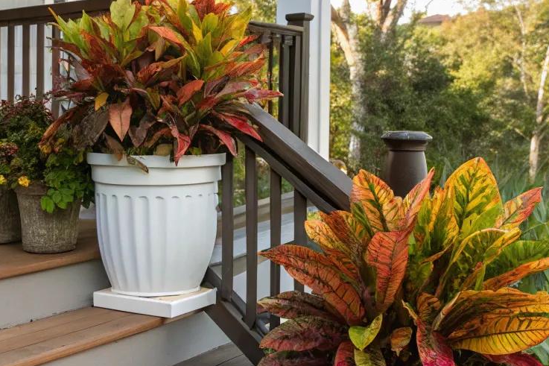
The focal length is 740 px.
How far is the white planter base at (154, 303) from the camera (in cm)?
234.6
